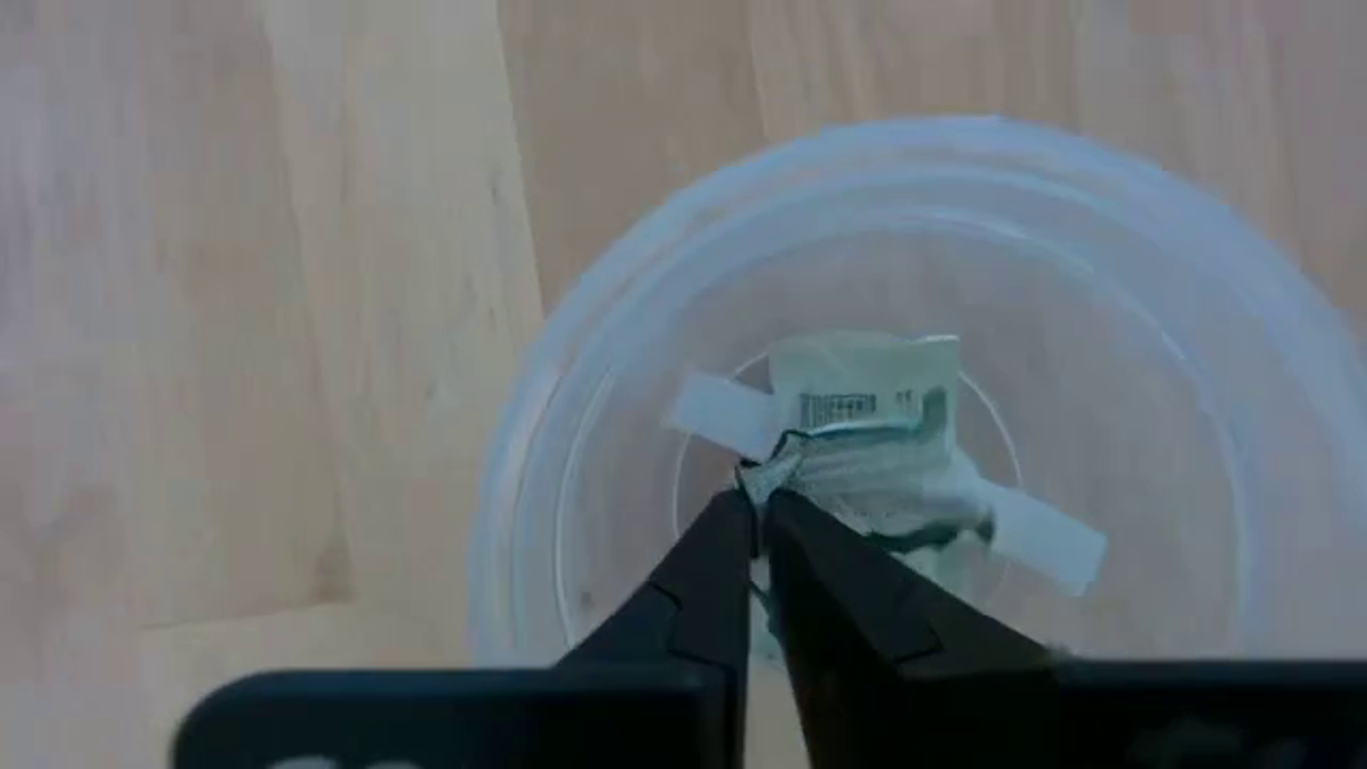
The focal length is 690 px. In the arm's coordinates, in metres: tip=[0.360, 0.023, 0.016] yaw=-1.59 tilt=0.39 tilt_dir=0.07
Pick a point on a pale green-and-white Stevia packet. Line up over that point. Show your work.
Pale green-and-white Stevia packet: at (866, 413)
Spot straight below the gripper: (747, 496)
Gap right in the image ≈ 0.018 m
Gap up in the image ≈ 0.016 m
Image right, in the arm's axes = (cos(yaw), sin(yaw)) = (cos(-1.59), sin(-1.59)) = (-0.019, -1.000)
Image up, in the arm's axes = (-sin(yaw), cos(yaw)) = (1.000, -0.019)
Move = gap right × image right + gap up × image up = 0.018 × (-0.019, -1.000) + 0.016 × (1.000, -0.019) = (0.016, -0.018) m
Goal = tip + move = (0.360, 0.023) + (0.016, -0.018) = (0.376, 0.005) m
Length of the move = √(0.016² + (-0.018)²) = 0.024 m
Lined up to begin with (within 0.02 m)? 0.024 ≥ 0.02, so no
